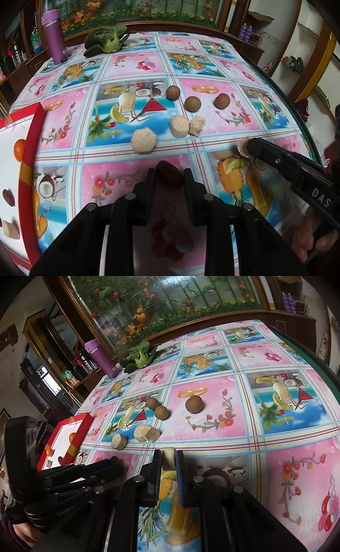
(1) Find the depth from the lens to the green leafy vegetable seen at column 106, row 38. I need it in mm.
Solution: 228 mm
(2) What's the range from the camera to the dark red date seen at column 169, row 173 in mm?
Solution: 115 mm
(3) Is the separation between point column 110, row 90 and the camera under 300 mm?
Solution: yes
